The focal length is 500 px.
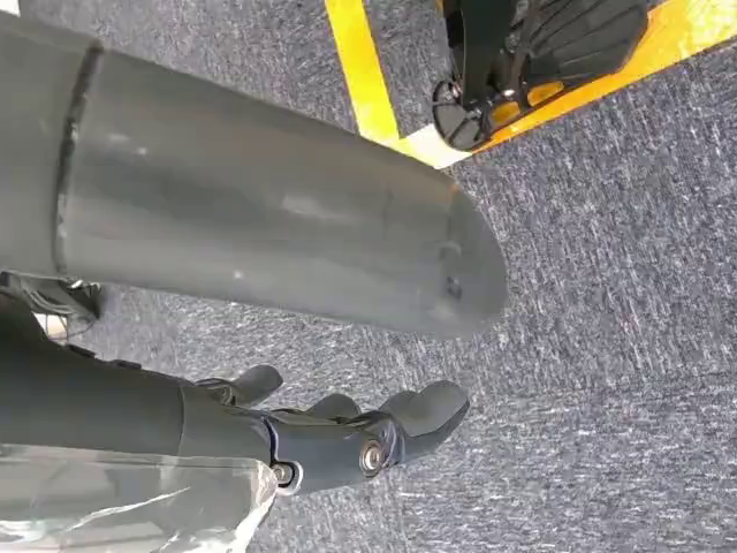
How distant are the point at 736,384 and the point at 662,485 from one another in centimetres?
13.0

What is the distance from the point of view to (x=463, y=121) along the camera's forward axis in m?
0.604

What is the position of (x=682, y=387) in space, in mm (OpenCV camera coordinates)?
(314, 112, 517)

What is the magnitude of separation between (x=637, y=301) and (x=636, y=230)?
2.86 inches

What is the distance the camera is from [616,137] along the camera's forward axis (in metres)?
0.532

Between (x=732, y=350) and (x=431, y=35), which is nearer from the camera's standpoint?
(x=732, y=350)

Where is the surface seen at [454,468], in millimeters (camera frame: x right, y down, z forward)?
(114, 258, 675)

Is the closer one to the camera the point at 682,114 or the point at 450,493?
the point at 682,114

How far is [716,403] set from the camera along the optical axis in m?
0.502

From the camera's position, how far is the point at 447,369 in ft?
2.207

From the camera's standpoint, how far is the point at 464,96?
0.537m

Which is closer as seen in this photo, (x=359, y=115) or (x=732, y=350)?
(x=732, y=350)

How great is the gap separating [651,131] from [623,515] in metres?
0.409

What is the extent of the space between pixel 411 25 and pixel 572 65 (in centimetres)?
22.9

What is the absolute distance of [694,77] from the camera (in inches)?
19.35

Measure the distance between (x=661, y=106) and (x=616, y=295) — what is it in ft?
0.632

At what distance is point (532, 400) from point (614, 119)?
1.068ft

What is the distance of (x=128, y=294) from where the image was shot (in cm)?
110.8

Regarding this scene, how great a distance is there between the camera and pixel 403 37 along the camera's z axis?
66.7 centimetres

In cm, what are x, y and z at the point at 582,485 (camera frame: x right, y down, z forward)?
(24.3, 23.9, 58.2)

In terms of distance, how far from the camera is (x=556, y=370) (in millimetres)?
589
